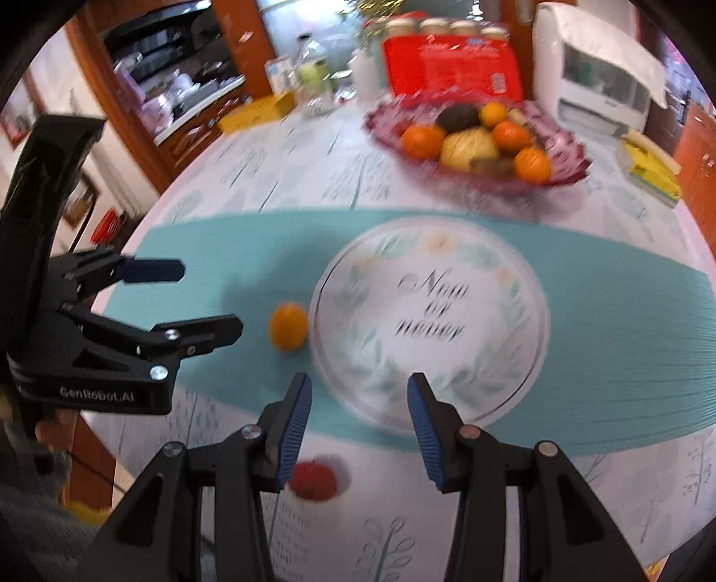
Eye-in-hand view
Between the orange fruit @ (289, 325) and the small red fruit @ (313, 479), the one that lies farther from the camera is the orange fruit.
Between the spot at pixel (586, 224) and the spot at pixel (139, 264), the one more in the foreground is the spot at pixel (139, 264).
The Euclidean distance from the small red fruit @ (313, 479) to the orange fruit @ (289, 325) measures 11.2 centimeters.
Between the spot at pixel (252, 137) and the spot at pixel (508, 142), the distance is 52.0 centimeters.
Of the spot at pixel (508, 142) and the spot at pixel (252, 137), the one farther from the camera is the spot at pixel (252, 137).
